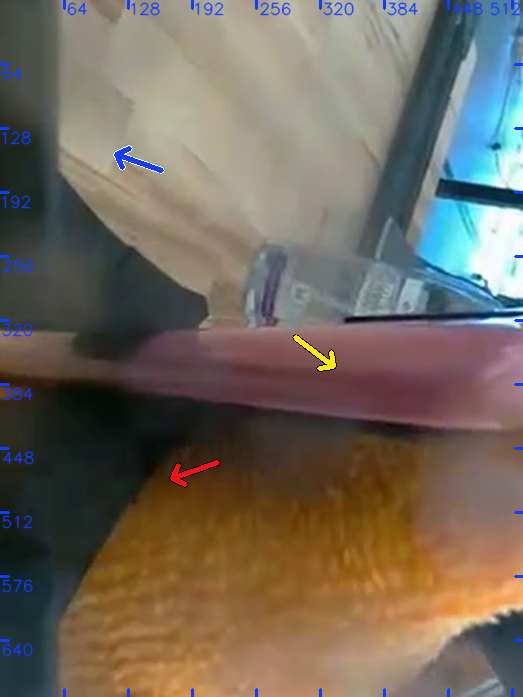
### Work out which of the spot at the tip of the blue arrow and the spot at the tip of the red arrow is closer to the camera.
The spot at the tip of the red arrow sits closer.

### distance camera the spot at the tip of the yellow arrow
I'd estimate 72 mm.

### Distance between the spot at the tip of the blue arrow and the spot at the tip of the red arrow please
Roughly 274 mm in a straight line.

